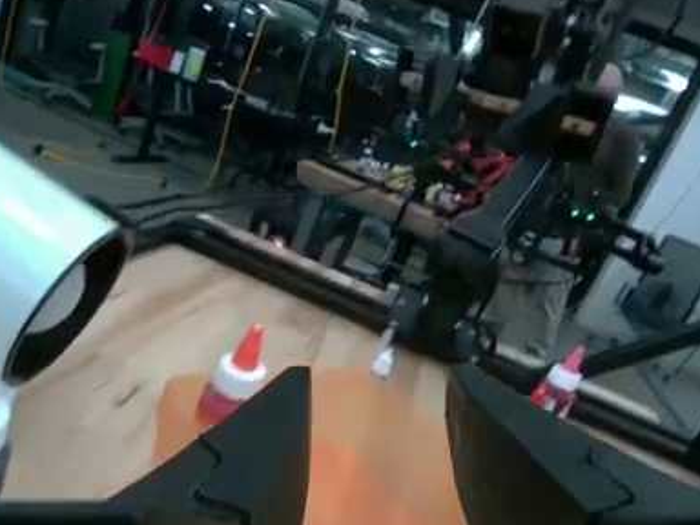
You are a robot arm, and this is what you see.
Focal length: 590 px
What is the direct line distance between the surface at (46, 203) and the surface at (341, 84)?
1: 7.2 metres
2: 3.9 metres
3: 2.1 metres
2: 3.9 metres
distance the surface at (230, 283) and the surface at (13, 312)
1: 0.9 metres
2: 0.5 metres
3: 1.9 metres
2: 0.5 metres
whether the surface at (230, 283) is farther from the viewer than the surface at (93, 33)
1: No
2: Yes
1: No
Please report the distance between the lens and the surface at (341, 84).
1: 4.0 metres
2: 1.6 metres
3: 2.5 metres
1: 4.0 metres
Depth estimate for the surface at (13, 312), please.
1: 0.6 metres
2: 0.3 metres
2: 0.3 metres
